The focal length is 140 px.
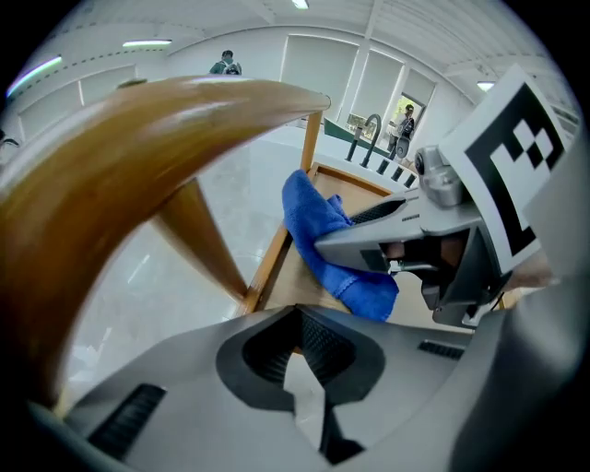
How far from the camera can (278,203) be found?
0.997m

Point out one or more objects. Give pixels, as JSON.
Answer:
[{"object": "handle", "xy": [139, 138]}]

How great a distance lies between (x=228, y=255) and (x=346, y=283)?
3.85 inches

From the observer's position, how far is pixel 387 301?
0.104 meters

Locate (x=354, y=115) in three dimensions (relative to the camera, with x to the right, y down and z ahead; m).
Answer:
(1.412, -2.871, 2.514)

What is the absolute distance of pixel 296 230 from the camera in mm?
131

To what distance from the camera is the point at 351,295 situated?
0.113 metres

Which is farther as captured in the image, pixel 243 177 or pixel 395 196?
pixel 243 177

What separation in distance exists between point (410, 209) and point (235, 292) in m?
0.129

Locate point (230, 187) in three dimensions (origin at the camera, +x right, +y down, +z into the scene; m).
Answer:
(-0.639, -0.495, 1.271)

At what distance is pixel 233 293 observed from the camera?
0.296 feet

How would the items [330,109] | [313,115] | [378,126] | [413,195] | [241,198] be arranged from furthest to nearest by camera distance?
1. [330,109]
2. [241,198]
3. [378,126]
4. [313,115]
5. [413,195]

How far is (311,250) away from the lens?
0.134m

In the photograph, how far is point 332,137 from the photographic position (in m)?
1.057

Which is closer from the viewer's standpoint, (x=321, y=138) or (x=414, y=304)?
(x=414, y=304)

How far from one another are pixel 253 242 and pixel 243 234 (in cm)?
10.4

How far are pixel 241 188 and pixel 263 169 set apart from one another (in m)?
0.562

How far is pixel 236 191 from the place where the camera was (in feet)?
4.084
